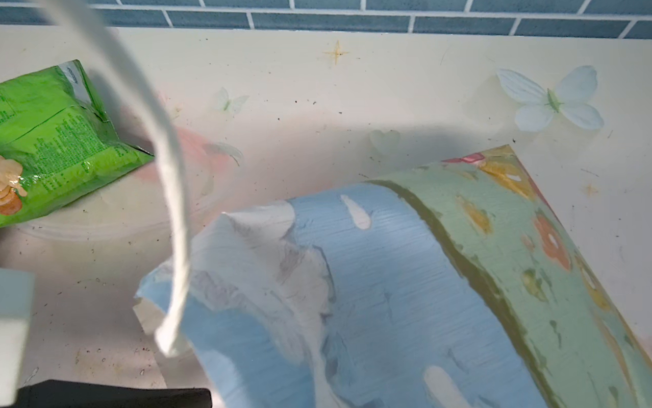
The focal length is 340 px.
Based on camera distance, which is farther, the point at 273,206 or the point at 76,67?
the point at 76,67

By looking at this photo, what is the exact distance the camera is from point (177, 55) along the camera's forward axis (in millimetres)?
480

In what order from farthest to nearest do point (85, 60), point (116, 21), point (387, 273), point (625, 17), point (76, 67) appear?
1. point (116, 21)
2. point (85, 60)
3. point (625, 17)
4. point (76, 67)
5. point (387, 273)

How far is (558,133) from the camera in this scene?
0.399m

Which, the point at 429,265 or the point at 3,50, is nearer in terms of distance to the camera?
the point at 429,265

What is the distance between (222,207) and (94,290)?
15.6cm

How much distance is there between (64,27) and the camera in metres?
0.519

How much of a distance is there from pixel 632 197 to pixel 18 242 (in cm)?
64.6

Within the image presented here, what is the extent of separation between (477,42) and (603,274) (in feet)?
0.933

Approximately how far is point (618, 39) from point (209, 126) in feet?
1.664

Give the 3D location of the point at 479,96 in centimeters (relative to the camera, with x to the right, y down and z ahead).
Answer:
(17.4, -11.1, 42.8)

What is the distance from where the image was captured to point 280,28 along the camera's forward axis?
0.510 metres

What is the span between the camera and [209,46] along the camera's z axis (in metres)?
0.484

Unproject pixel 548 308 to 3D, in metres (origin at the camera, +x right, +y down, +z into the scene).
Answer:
(0.097, 0.043, 0.152)

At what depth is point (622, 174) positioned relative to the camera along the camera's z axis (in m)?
0.375

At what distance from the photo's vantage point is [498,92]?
427mm

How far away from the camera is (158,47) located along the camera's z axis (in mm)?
488
